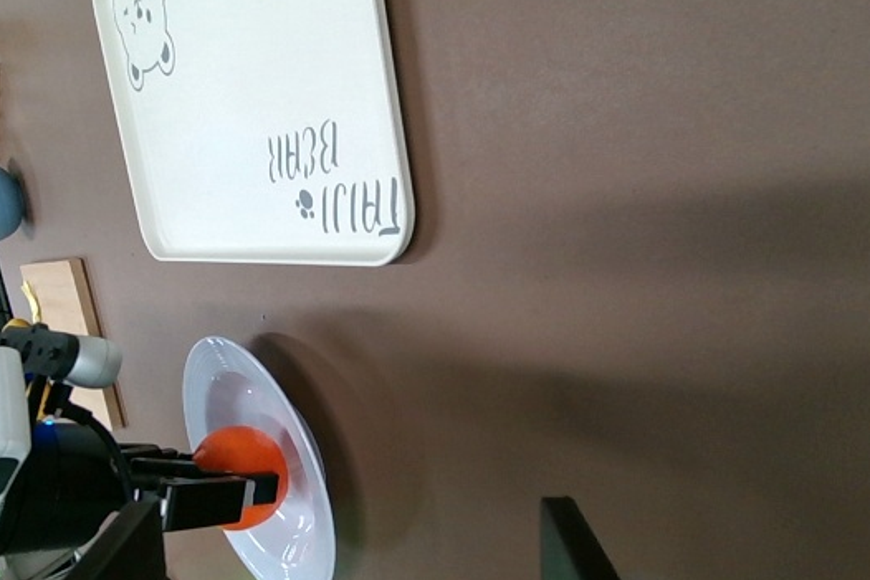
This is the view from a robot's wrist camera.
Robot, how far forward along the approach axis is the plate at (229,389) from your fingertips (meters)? 0.359 m
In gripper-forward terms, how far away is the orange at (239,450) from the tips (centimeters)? 30.3 cm
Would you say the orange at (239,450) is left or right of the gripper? left
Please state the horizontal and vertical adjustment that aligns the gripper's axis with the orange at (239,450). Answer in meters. 0.103 m to the left / 0.106 m down
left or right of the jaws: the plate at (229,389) left
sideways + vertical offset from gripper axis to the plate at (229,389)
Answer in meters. 0.124 m to the left / 0.076 m down
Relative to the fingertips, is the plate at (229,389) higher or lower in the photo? higher
